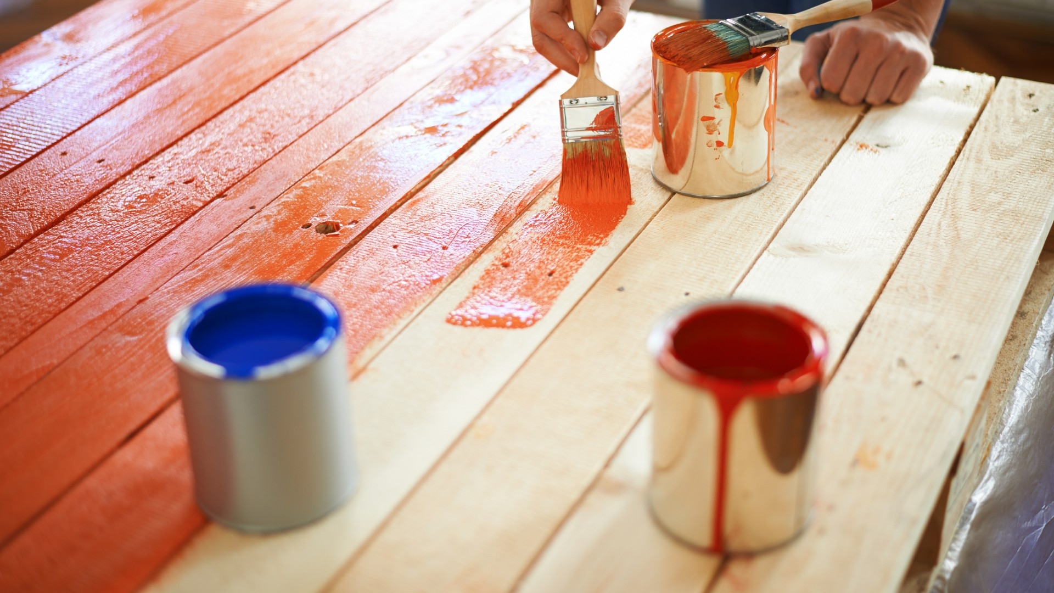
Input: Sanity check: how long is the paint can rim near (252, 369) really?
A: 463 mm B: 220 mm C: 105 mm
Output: C
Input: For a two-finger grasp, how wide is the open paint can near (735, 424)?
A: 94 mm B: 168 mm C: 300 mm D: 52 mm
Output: A
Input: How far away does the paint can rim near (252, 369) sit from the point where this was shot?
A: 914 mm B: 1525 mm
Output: A
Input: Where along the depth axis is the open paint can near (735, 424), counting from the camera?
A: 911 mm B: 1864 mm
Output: A
